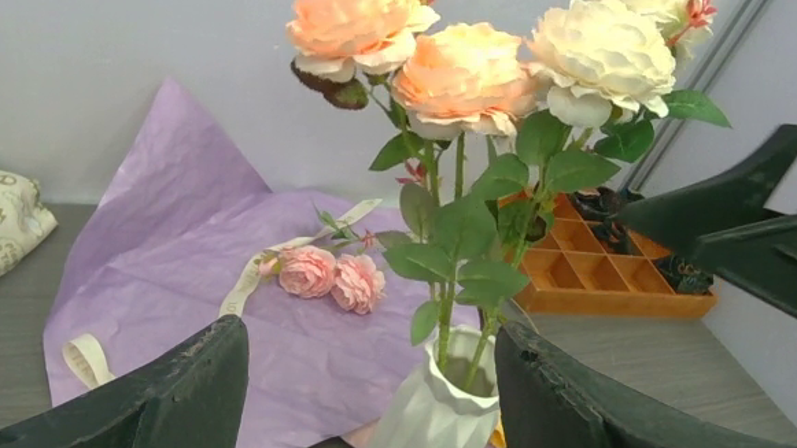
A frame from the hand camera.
<question>The vase @ column 436, row 424, relative to the gripper: left side or right side?</question>
<answer>Right</answer>
<question>How far in front of the tool tip does the vase @ column 436, row 424 sit along the tool axis, ignoring sideways offset? Round it.</question>
<answer>About 9 cm</answer>
